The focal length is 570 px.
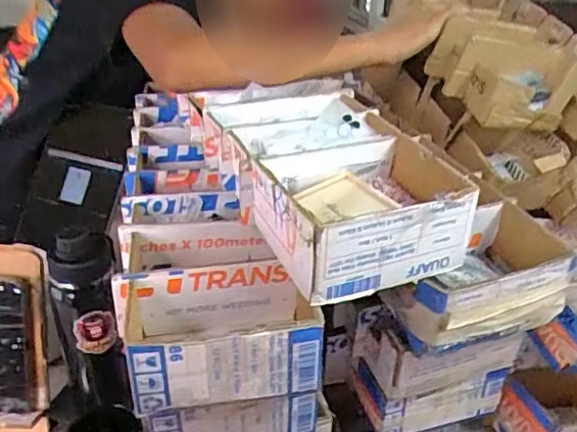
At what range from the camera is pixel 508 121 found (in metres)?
0.699

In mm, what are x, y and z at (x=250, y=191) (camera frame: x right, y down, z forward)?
(-36, -23, 545)

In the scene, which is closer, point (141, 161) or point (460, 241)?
point (460, 241)

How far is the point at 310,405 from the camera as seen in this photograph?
535 mm

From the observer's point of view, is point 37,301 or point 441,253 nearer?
point 441,253

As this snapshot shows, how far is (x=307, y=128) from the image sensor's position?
23.64 inches

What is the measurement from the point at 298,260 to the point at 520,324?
251mm

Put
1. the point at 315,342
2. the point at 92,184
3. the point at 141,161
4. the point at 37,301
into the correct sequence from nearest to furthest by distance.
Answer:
the point at 315,342 < the point at 37,301 < the point at 141,161 < the point at 92,184

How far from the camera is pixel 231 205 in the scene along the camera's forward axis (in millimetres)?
632

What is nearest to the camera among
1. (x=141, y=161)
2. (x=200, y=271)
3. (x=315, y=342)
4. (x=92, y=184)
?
(x=315, y=342)

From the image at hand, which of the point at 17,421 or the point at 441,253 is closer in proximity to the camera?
the point at 441,253

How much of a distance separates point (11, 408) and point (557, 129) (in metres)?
0.777

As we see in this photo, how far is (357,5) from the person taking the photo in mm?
1736

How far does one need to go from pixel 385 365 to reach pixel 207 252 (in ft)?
0.711

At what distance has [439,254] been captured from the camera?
0.499 meters

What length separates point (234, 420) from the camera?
1.678ft

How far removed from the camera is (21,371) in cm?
72.7

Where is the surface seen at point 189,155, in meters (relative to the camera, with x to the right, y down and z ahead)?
(-0.132, -0.080, 0.768)

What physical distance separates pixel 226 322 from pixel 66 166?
1.757ft

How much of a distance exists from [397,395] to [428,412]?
0.072 metres

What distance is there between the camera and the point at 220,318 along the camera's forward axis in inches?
21.75

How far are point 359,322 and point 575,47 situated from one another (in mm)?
427

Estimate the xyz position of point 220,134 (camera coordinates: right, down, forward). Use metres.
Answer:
(-0.074, -0.088, 0.619)
